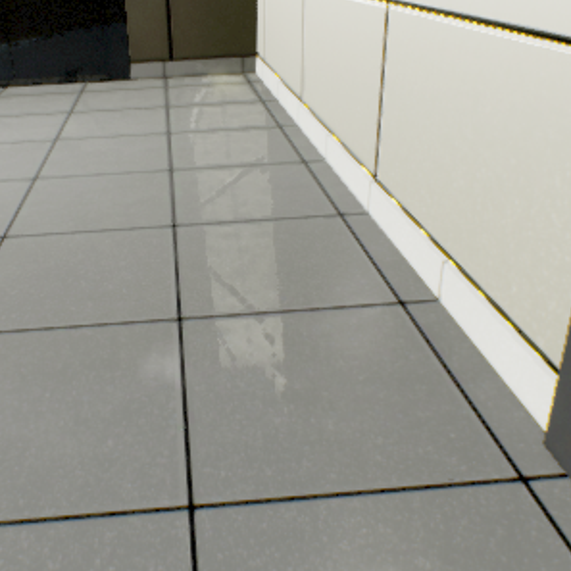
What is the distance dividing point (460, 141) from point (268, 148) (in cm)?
124

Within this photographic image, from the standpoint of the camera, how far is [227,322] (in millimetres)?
1367

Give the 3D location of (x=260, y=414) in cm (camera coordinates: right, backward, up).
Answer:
(-5, -112, -22)

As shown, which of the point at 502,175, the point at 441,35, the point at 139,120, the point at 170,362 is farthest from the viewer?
the point at 139,120

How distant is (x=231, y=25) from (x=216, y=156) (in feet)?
5.63

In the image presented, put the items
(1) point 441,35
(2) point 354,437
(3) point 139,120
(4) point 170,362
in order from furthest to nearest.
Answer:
1. (3) point 139,120
2. (1) point 441,35
3. (4) point 170,362
4. (2) point 354,437

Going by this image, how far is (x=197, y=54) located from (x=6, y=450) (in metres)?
3.20

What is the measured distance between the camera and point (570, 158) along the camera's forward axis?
97 centimetres

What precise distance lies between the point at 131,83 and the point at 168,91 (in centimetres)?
36

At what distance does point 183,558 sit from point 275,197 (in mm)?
1304

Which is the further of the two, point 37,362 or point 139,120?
point 139,120

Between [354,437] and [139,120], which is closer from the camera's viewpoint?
[354,437]

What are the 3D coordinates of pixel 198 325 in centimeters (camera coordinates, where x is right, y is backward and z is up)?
(-19, -135, -8)

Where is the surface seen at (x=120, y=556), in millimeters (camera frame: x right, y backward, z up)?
(-231, -871, -364)

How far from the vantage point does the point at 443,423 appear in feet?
3.70

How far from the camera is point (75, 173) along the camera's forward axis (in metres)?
2.17

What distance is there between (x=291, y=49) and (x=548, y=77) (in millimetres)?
2004

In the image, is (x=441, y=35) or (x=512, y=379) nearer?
(x=512, y=379)

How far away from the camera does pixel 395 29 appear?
1562 millimetres

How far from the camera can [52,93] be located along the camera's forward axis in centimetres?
337

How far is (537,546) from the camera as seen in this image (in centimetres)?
93

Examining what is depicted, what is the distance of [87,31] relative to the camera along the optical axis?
360cm

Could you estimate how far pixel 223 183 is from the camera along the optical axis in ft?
6.89
